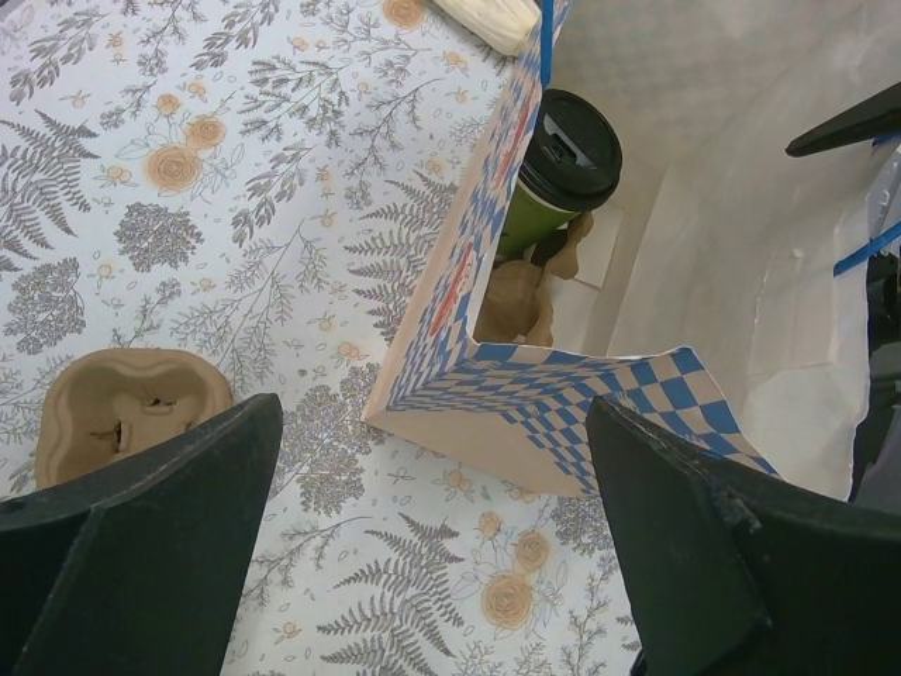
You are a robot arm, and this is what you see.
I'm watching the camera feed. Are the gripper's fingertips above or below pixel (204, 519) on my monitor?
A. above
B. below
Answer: A
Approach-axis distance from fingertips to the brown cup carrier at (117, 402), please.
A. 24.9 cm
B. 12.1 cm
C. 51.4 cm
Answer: B
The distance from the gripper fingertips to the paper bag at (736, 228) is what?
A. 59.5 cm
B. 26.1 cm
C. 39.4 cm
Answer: B
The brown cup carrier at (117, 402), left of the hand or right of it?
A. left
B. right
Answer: A
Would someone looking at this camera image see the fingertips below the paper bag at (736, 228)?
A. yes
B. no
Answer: A
